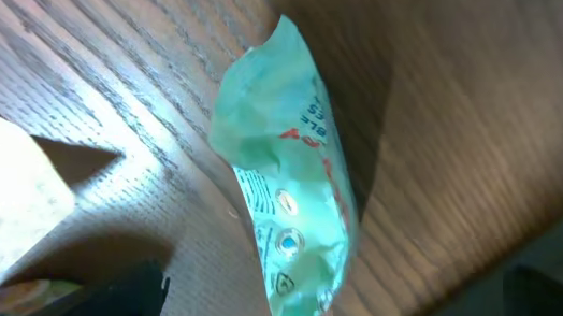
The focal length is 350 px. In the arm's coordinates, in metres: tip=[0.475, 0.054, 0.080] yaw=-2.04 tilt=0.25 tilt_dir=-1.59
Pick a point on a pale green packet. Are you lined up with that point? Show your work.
Pale green packet: pixel (288, 209)
Going straight down, the gripper lands at: (306, 207)
Gap right in the image ≈ -0.005 m
Gap up in the image ≈ -0.007 m
Image right, in the arm's axes = (cos(yaw), sin(yaw)) = (cos(-2.04), sin(-2.04)) = (-0.452, -0.892)
Image up, in the arm's axes = (-sin(yaw), cos(yaw)) = (0.892, -0.452)
Move = gap right × image right + gap up × image up = -0.005 × (-0.452, -0.892) + (-0.007) × (0.892, -0.452) = (-0.004, 0.008) m
Goal = tip + move = (0.475, 0.054) + (-0.004, 0.008) = (0.471, 0.062) m
Distance to move = √((-0.004)² + 0.008²) = 0.009 m
Lined up (within 0.02 m)? 0.009 < 0.02, so yes
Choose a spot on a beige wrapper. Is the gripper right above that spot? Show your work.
Beige wrapper: pixel (20, 209)
Going straight down, the gripper lands at: (306, 207)
Gap right in the image ≈ -0.113 m
Gap up in the image ≈ -0.006 m
Image right, in the arm's axes = (cos(yaw), sin(yaw)) = (cos(-2.04), sin(-2.04)) = (-0.452, -0.892)
Image up, in the arm's axes = (-sin(yaw), cos(yaw)) = (0.892, -0.452)
Move = gap right × image right + gap up × image up = -0.113 × (-0.452, -0.892) + (-0.006) × (0.892, -0.452) = (0.046, 0.104) m
Goal = tip + move = (0.475, 0.054) + (0.046, 0.104) = (0.521, 0.158) m
Distance to move = √(0.046² + 0.104²) = 0.114 m
Lined up (within 0.02 m)? 0.114 ≥ 0.02, so no
